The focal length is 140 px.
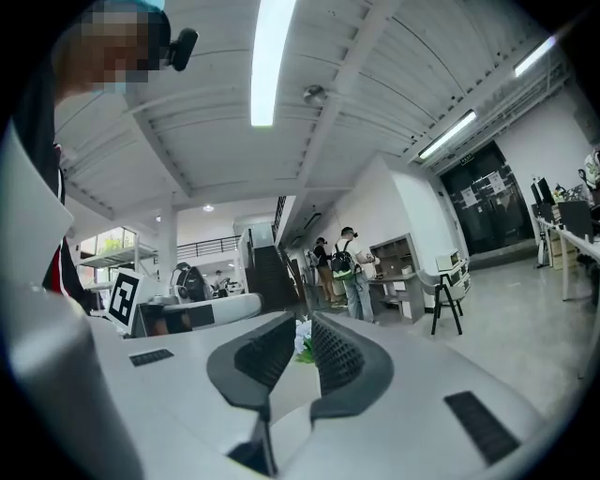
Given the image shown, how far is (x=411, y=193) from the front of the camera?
2243mm

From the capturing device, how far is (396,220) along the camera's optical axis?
7.512ft

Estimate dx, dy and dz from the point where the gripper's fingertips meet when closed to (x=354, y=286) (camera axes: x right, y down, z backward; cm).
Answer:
(89.9, 70.6, -222.5)

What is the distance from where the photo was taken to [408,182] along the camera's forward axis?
232.7cm

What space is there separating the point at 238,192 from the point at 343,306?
10.489ft

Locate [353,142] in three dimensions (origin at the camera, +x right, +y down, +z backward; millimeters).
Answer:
(878, -1739, -2099)

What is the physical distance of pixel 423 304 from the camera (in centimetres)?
185.6

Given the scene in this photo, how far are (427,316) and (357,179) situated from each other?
3.096 metres

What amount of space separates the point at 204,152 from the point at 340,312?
11.941ft

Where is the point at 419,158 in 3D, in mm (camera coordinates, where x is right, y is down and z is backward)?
(2884, -2087, -2635)

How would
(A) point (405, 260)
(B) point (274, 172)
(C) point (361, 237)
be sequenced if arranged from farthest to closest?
(C) point (361, 237), (B) point (274, 172), (A) point (405, 260)

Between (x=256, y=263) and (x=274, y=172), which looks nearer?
(x=274, y=172)

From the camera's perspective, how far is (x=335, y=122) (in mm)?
1662

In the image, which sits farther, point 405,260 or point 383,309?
point 383,309

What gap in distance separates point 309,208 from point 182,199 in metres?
3.354

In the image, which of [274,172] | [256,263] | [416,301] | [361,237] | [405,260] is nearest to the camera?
[416,301]

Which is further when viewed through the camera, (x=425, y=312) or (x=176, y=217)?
(x=176, y=217)

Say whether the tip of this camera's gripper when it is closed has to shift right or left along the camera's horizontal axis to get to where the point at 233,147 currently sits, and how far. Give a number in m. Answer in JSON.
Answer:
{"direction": "left", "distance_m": 1.009}

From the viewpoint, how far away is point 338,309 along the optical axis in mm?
2833

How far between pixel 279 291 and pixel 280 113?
5583 mm

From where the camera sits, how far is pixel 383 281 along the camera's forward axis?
2243 millimetres

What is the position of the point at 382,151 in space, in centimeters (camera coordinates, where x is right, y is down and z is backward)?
(158.8, -185.0, -236.6)

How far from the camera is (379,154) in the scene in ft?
7.615

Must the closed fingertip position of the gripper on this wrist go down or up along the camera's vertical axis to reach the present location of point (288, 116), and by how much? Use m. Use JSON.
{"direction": "up", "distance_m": 1.681}

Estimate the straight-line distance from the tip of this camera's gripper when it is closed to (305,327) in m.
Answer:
0.373

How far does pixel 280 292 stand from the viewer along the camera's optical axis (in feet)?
18.426

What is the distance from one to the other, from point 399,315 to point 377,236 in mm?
1612
